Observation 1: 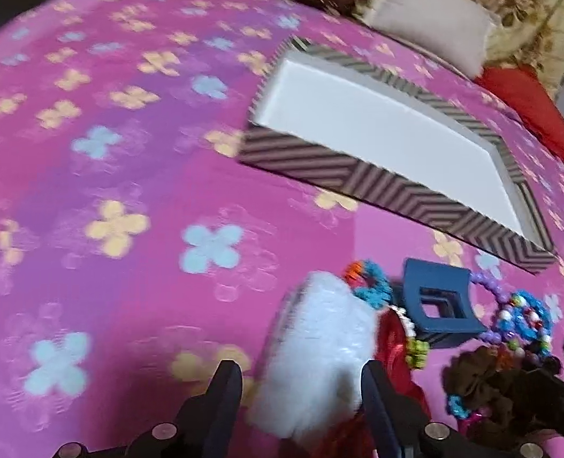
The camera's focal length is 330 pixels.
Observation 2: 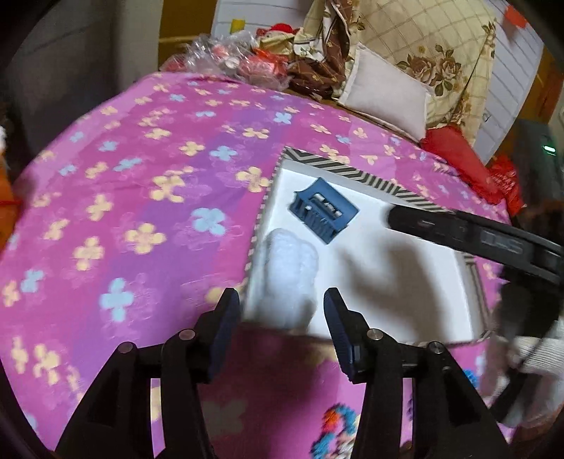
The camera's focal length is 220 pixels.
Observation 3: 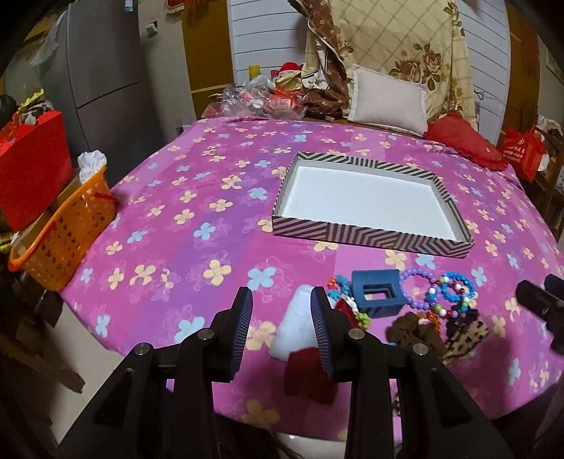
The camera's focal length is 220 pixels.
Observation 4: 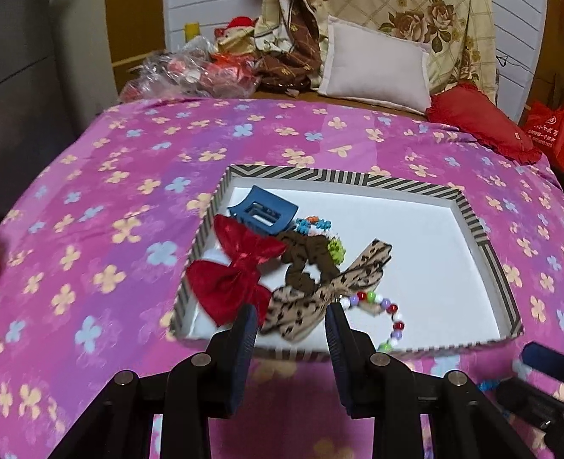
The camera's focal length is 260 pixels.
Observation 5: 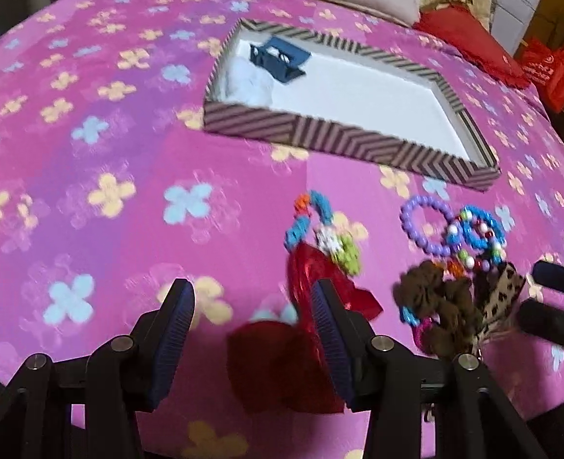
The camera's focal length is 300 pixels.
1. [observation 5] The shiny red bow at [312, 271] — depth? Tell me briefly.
The depth is 19.2 cm.
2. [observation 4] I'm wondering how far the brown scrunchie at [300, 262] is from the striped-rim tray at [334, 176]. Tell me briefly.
About 14.3 cm apart.
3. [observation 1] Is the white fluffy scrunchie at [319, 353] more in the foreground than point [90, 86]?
yes
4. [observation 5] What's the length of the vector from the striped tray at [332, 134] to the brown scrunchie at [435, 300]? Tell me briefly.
My estimate is 16.1 cm.
